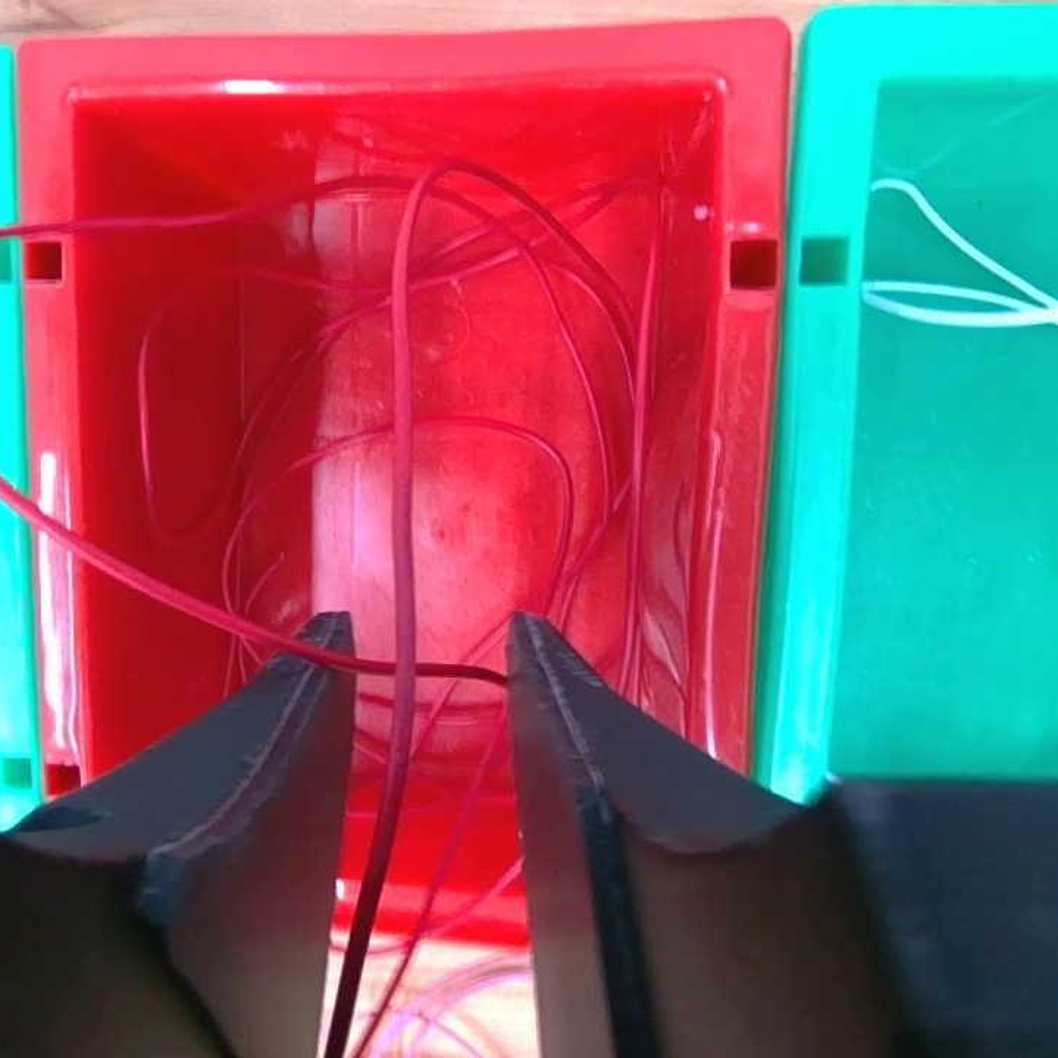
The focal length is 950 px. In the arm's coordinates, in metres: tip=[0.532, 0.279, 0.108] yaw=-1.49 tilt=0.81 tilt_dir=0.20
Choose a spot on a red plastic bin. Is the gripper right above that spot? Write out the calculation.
Red plastic bin: at (388, 50)
Where the gripper would land: (475, 569)
Error right in the image ≈ -0.005 m
Error up in the image ≈ 0.090 m
Image right, in the arm's axes = (cos(yaw), sin(yaw)) = (cos(-1.49), sin(-1.49)) = (0.081, -0.997)
Image up, in the arm's axes = (-sin(yaw), cos(yaw)) = (0.997, 0.081)
Move = error right × image right + error up × image up = -0.005 × (0.081, -0.997) + 0.090 × (0.997, 0.081) = (0.089, 0.012) m
New position = tip + move = (0.532, 0.279) + (0.089, 0.012) = (0.621, 0.291) m
Distance to move = √(0.089² + 0.012²) = 0.090 m
Lined up (within 0.02 m)? 0.090 ≥ 0.02, so no
